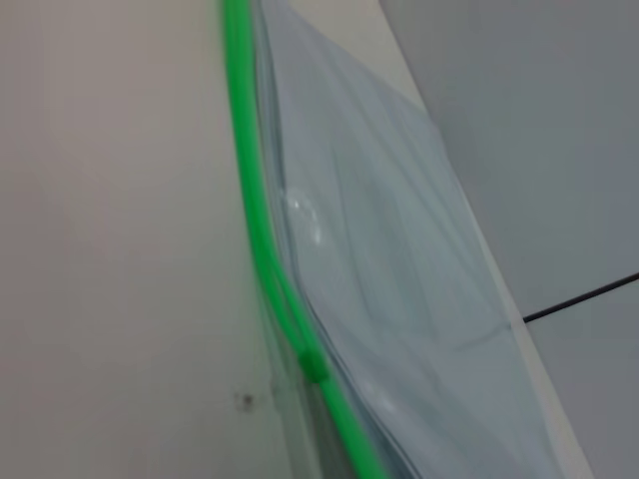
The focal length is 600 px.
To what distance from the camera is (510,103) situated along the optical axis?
1.622 feet

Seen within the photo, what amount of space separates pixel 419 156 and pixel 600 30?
0.159 meters

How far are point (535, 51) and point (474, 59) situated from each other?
0.054 metres

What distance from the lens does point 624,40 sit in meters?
0.440

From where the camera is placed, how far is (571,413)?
44.4cm

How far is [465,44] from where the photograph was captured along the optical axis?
52.9cm

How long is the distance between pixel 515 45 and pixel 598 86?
8.1cm

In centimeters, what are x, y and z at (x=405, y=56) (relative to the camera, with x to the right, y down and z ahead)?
(7.6, -17.5, 57.7)

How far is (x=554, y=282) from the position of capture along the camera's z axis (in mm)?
457

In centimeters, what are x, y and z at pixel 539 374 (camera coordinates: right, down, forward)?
(16.0, 10.0, 45.6)

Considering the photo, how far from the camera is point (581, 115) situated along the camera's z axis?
1.494ft

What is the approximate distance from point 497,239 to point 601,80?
5.52 inches

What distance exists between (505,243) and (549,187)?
0.055m

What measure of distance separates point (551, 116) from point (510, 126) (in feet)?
0.109

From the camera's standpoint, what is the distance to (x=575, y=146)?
17.95 inches

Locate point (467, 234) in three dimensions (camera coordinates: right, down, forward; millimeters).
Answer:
(112, -6, 480)

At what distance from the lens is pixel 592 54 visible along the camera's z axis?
455 millimetres

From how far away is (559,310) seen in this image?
1.490ft
